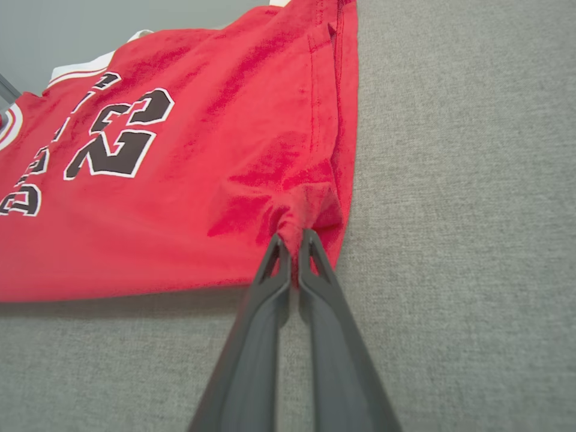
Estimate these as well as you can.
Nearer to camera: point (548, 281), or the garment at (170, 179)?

point (548, 281)

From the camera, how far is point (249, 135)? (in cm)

18.2 centimetres

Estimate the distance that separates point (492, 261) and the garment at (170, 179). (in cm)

17.2 centimetres

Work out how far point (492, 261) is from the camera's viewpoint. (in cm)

11.5 centimetres

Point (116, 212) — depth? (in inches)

7.1 inches

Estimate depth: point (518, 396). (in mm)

94 millimetres

